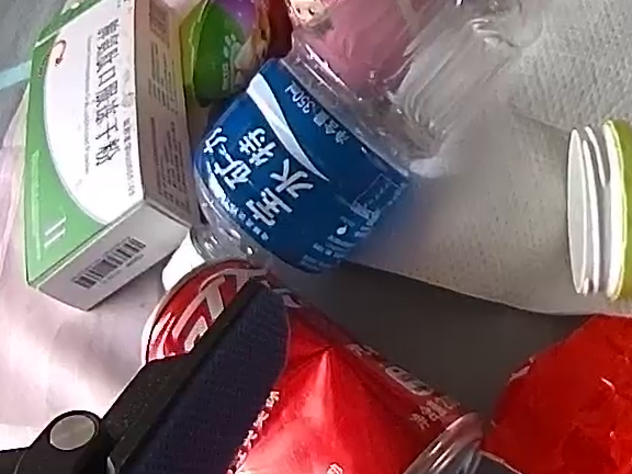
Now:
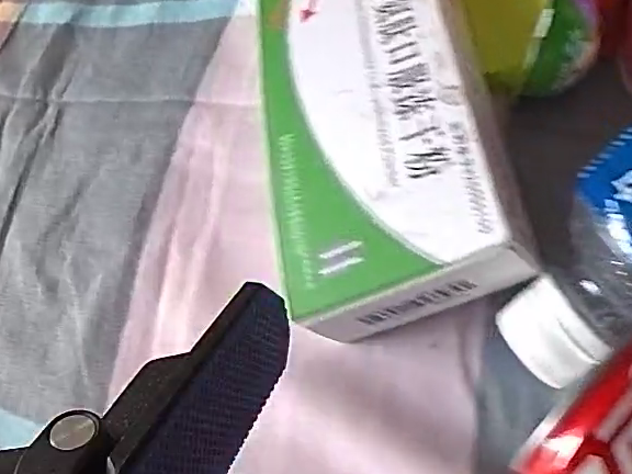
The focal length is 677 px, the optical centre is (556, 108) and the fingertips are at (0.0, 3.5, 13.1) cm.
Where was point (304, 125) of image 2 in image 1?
[45, 143]
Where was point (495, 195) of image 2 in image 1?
[142, 167]
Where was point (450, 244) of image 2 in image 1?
[112, 208]
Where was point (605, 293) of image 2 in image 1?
[214, 236]
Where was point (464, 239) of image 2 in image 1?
[120, 203]
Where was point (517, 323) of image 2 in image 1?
[174, 271]
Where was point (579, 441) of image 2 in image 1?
[164, 342]
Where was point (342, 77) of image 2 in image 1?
[71, 102]
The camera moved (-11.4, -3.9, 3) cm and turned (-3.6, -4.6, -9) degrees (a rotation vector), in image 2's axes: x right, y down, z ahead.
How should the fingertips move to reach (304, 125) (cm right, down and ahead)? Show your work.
In image 1: (45, 143)
Lens distortion: too large to triangulate
Depth by eye ≈ 21.3 cm
Right of the camera ≈ -8.3 cm
Down from the camera ≈ 0.6 cm
From the fingertips = (right, down, depth) - fingertips = (-8.3, 0.6, 21.3) - (0.0, 3.5, 13.1) = (-8.3, -2.9, 8.2) cm
Between the fingers? no
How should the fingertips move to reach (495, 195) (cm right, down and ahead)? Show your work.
In image 1: (142, 167)
Lens distortion: too large to triangulate
Depth by eye ≈ 18.7 cm
Right of the camera = (x - centre x) * depth / focal length = (495 - 556) * 18.7 / 677 = -1.7 cm
Down from the camera = (y - centre y) * depth / focal length = (195 - 108) * 18.7 / 677 = 2.4 cm
From the fingertips = (right, down, depth) - fingertips = (-1.7, 2.4, 18.7) - (0.0, 3.5, 13.1) = (-1.7, -1.1, 5.6) cm
Between the fingers? no
